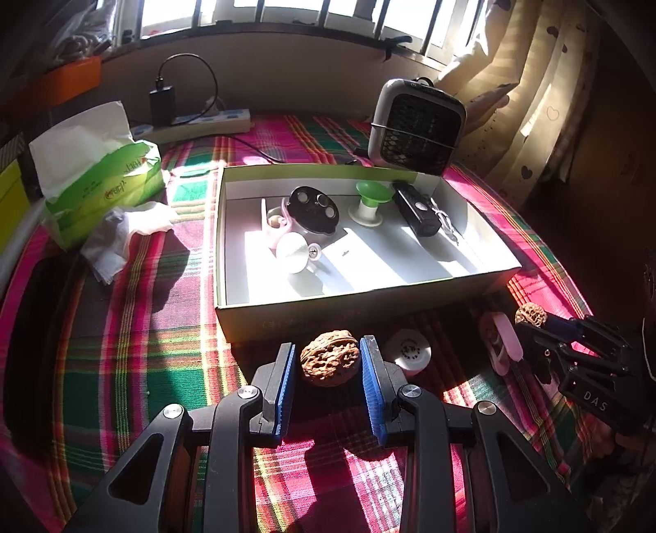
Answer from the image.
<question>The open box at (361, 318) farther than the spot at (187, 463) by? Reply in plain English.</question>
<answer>I'd say 9.8 centimeters.</answer>
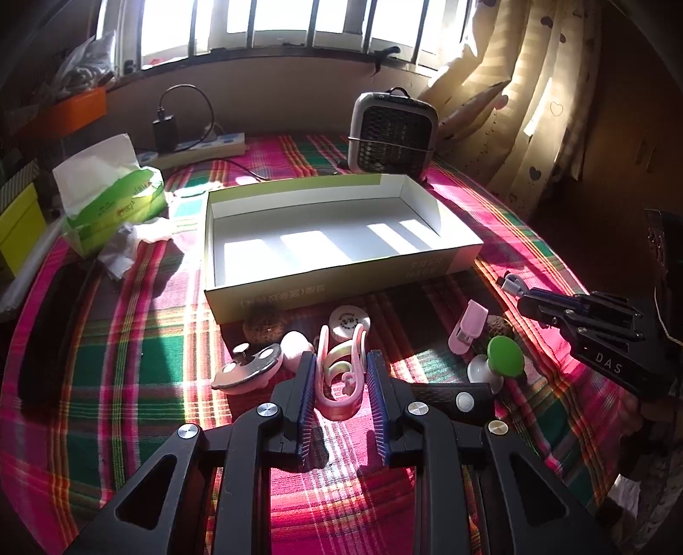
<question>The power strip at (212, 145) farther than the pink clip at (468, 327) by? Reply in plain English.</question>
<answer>I'd say 21.6 centimeters.</answer>
